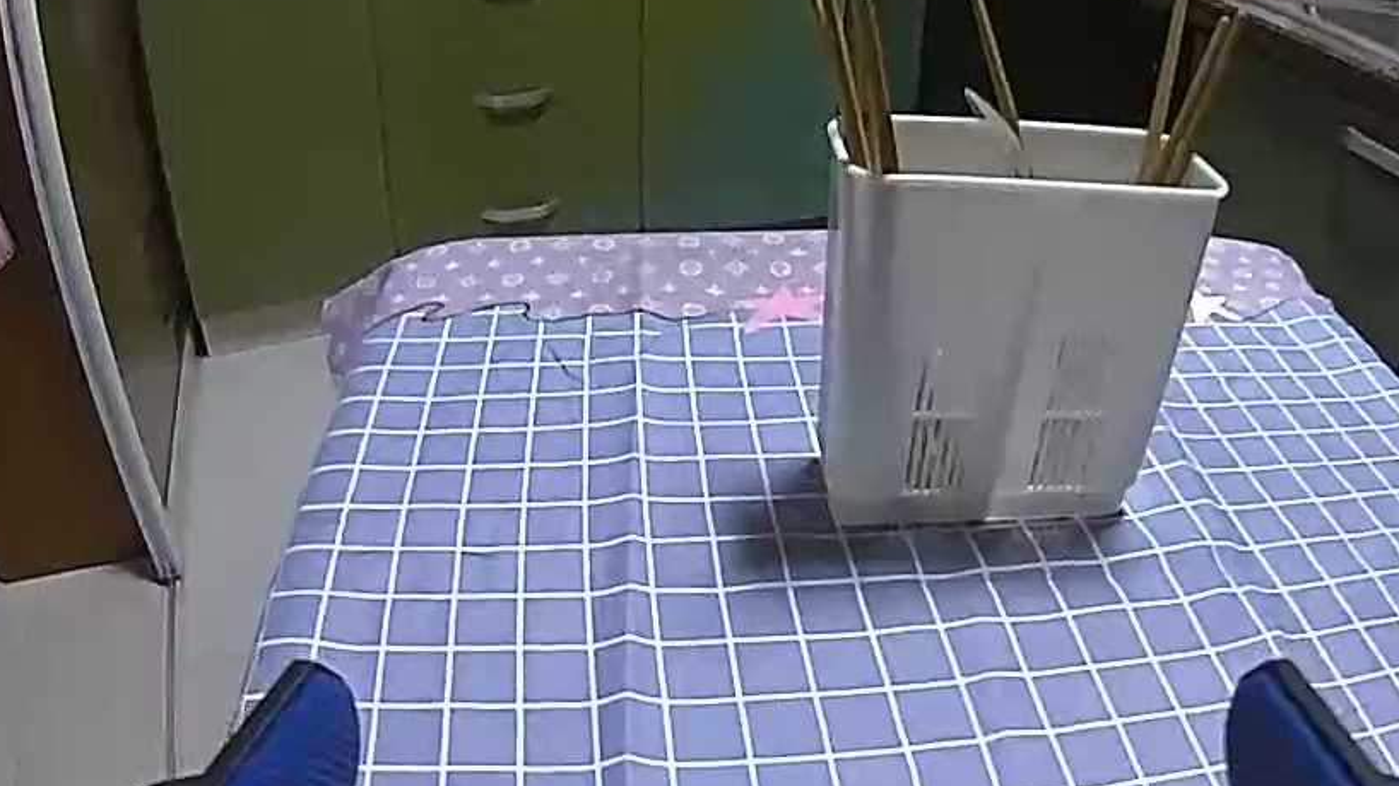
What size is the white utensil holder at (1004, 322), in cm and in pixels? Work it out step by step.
Actual size ≈ 16.4 cm
Edges: (1012, 518), (1030, 122)
Apparent size = √((1030 - 1012)² + (518 - 122)²) = 396 px
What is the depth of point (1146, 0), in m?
1.199
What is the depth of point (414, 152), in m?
1.748
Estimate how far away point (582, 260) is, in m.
0.622
